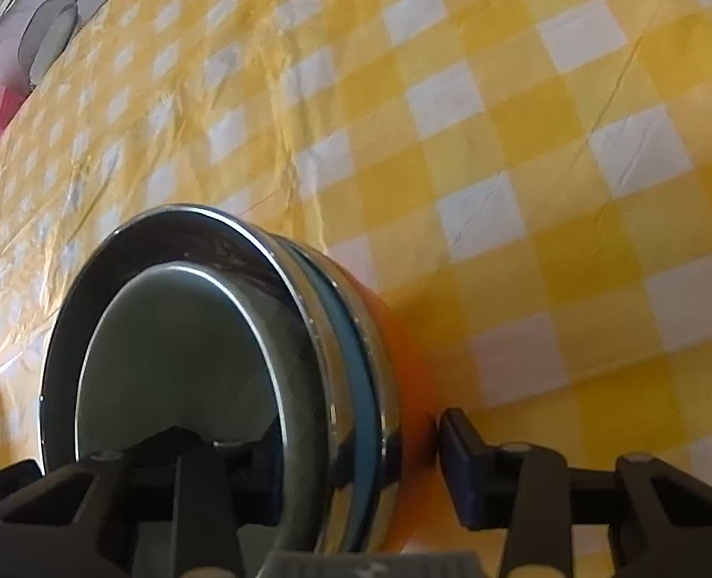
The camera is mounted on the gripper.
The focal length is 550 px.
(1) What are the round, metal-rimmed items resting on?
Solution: They are on a yellow and white checked tablecloth.
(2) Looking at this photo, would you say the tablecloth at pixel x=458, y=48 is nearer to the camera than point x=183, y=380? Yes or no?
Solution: no
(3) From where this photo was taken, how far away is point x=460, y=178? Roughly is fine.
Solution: 21 cm
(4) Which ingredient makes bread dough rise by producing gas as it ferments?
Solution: Yeast
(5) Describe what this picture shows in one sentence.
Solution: A black gripper is at some round, shiny-rimmed bowls sitting one inside another on a yellow and white checked tablecloth.
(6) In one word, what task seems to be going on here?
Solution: Stacking
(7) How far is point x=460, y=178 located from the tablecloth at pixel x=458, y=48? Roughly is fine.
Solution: 6 cm
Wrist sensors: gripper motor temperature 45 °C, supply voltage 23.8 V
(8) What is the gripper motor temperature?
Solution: 45 °C
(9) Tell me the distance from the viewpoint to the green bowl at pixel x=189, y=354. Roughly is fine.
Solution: 16 cm
